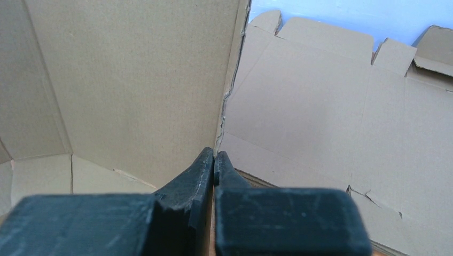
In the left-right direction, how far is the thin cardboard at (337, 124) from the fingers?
Around 16.6 cm right.
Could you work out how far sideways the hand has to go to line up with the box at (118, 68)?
About 7.9 cm left, I think.
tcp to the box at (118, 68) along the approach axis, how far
Around 7.1 cm to go.
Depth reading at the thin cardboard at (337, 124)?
Estimated at 32.4 cm.
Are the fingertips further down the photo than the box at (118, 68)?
Yes.
